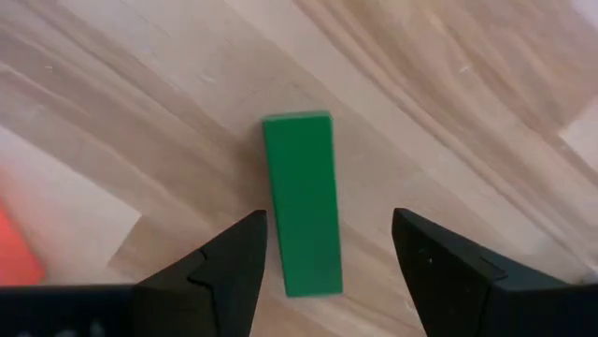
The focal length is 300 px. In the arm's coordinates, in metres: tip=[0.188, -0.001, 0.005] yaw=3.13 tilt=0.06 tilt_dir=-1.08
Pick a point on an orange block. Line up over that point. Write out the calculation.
Orange block: pixel (21, 271)
Going straight down, the gripper lands at: (332, 212)
Error right in the image ≈ -0.132 m
Error up in the image ≈ -0.031 m
Image right, in the arm's axes = (cos(yaw), sin(yaw)) = (cos(3.13), sin(3.13)) = (-1.000, 0.012)
Image up, in the arm's axes = (-sin(yaw), cos(yaw)) = (-0.012, -1.000)
Move = error right × image right + error up × image up = -0.132 × (-1.000, 0.012) + (-0.031) × (-0.012, -1.000) = (0.132, 0.029) m
Goal = tip + move = (0.188, -0.001) + (0.132, 0.029) = (0.320, 0.028) m
Length of the move = √(0.132² + 0.029²) = 0.135 m
Lined up already (within 0.02 m)? 0.135 ≥ 0.02, so no
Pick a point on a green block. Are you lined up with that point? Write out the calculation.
Green block: pixel (297, 132)
Going straight down, the gripper lands at: (332, 212)
Error right in the image ≈ -0.012 m
Error up in the image ≈ 0.031 m
Image right, in the arm's axes = (cos(yaw), sin(yaw)) = (cos(3.13), sin(3.13)) = (-1.000, 0.012)
Image up, in the arm's axes = (-sin(yaw), cos(yaw)) = (-0.012, -1.000)
Move = error right × image right + error up × image up = -0.012 × (-1.000, 0.012) + 0.031 × (-0.012, -1.000) = (0.012, -0.031) m
Goal = tip + move = (0.188, -0.001) + (0.012, -0.031) = (0.200, -0.032) m
Length of the move = √(0.012² + (-0.031)²) = 0.033 m
Lined up (within 0.02 m)? 0.033 ≥ 0.02, so no
